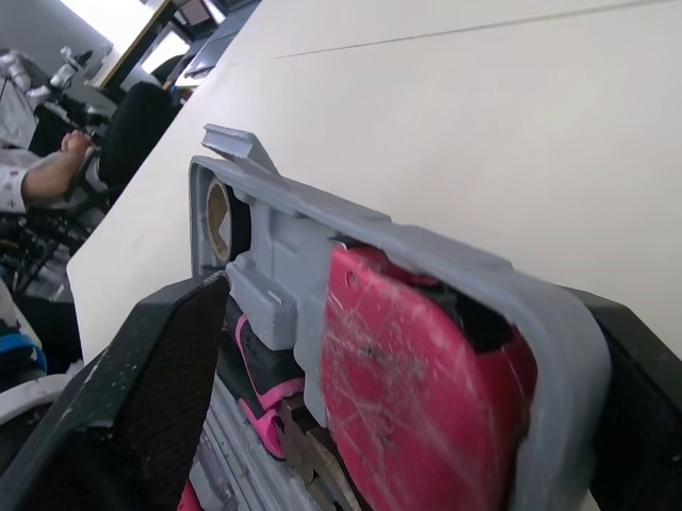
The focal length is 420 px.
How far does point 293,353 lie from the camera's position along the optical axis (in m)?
0.149

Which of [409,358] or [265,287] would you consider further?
[265,287]

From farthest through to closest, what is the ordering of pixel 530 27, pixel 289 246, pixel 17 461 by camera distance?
1. pixel 530 27
2. pixel 289 246
3. pixel 17 461

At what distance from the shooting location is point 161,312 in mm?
71

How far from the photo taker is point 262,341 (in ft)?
0.488

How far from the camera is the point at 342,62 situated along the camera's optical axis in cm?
35.6

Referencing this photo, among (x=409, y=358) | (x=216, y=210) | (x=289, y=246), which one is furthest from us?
(x=216, y=210)

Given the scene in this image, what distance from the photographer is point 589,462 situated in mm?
66

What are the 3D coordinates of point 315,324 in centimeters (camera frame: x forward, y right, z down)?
(12.9, -0.8, 2.0)

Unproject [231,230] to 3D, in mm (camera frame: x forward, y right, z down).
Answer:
(168, -44, -12)

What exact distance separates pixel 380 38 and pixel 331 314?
0.298 metres

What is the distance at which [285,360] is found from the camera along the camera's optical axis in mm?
149

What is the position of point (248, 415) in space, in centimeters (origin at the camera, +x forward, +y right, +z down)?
(17.7, -4.0, 6.7)

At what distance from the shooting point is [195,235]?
8.32 inches

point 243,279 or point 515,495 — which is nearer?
point 515,495

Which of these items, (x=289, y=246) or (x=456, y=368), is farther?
(x=289, y=246)

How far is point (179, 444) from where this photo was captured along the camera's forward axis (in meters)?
0.071

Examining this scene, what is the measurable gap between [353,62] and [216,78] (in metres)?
0.361

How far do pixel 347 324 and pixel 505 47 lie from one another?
0.206 m

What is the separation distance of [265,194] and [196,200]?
0.084 metres

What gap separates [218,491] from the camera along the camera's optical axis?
19.3 centimetres

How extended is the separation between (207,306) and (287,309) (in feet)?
0.184

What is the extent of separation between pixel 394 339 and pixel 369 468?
34mm
